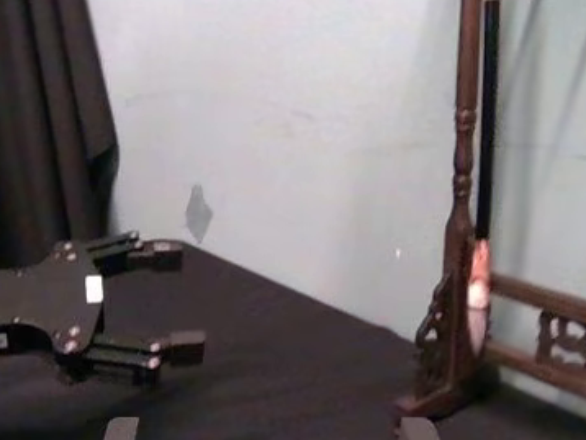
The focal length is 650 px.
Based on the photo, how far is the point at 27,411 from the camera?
0.462 m

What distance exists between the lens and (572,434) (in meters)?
0.421

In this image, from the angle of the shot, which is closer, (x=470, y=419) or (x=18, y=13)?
(x=470, y=419)

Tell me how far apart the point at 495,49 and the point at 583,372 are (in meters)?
0.186

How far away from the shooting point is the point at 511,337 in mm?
461

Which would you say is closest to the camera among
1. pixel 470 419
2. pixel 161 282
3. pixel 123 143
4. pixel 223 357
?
pixel 470 419

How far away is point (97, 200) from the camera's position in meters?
0.996

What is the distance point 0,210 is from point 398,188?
2.133 feet

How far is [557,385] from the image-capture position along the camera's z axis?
0.381 m

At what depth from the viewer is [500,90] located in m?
0.444

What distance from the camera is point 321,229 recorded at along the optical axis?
627 millimetres

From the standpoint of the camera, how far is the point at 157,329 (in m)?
0.592

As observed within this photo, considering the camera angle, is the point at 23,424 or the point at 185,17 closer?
the point at 23,424

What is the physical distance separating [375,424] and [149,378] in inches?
7.31

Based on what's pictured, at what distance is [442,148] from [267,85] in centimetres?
21.9

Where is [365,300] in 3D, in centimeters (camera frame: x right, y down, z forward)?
(6.5, 7.3, 59.2)

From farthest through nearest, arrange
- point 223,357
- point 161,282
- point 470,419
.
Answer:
point 161,282 → point 223,357 → point 470,419

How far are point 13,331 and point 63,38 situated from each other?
700 mm

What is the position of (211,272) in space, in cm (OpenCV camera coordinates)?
(-9.3, 6.0, 72.9)

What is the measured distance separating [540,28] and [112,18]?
640 mm

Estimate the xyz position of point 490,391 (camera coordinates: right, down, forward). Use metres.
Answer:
(0.140, 0.123, 0.470)

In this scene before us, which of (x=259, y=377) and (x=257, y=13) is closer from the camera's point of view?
(x=259, y=377)

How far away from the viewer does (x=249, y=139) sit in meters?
0.689
